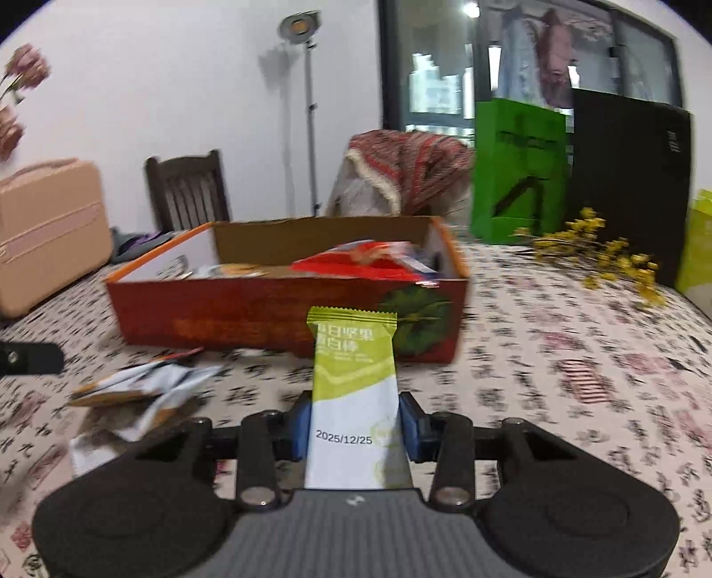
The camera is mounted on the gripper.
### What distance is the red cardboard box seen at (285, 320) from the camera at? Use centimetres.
Roughly 24.5 cm.

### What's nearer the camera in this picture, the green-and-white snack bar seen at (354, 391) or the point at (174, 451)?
The point at (174, 451).

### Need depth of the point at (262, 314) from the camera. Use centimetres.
Roughly 24.4 cm.

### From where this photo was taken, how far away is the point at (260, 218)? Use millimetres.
Roughly 1655 mm.

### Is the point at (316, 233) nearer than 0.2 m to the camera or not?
Nope.

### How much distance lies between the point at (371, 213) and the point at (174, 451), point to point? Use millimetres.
Roughly 1114 mm.

